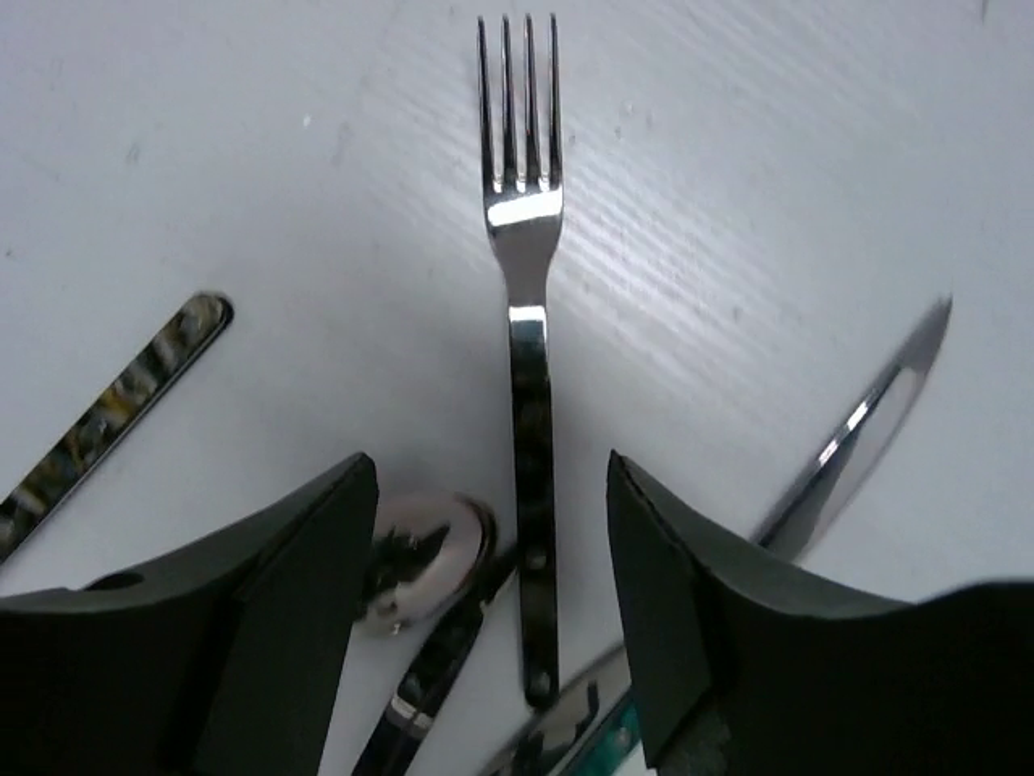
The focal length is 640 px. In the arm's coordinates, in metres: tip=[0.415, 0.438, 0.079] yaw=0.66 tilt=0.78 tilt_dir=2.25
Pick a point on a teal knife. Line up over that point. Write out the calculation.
Teal knife: pixel (858, 429)
Where the gripper would land: (500, 430)
Error right in the picture ≈ 0.116 m
Error up in the picture ≈ 0.001 m
Picture right, in the arm's axes = (cos(yaw), sin(yaw)) = (cos(0.66), sin(0.66)) = (0.790, 0.613)
Picture up, in the arm's axes = (-sin(yaw), cos(yaw)) = (-0.613, 0.790)
Move = error right · picture right + error up · picture up = 0.116 · (0.790, 0.613) + 0.001 · (-0.613, 0.790) = (0.091, 0.072) m
New position = tip + move = (0.415, 0.438) + (0.091, 0.072) = (0.506, 0.510) m
Length of the move = √(0.091² + 0.072²) = 0.116 m
Lined up to begin with (within 0.02 m)? 0.116 ≥ 0.02, so no
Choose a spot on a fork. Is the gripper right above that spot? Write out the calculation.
Fork: pixel (525, 372)
Where the gripper would land: (500, 430)
Error right in the picture ≈ 0.008 m
Error up in the picture ≈ 0.019 m
Picture right, in the arm's axes = (cos(yaw), sin(yaw)) = (cos(0.66), sin(0.66)) = (0.790, 0.613)
Picture up, in the arm's axes = (-sin(yaw), cos(yaw)) = (-0.613, 0.790)
Move = error right · picture right + error up · picture up = 0.008 · (0.790, 0.613) + 0.019 · (-0.613, 0.790) = (-0.005, 0.020) m
New position = tip + move = (0.415, 0.438) + (-0.005, 0.020) = (0.410, 0.458) m
Length of the move = √((-0.005)² + 0.020²) = 0.021 m
Lined up (within 0.02 m)? 0.021 ≥ 0.02, so no
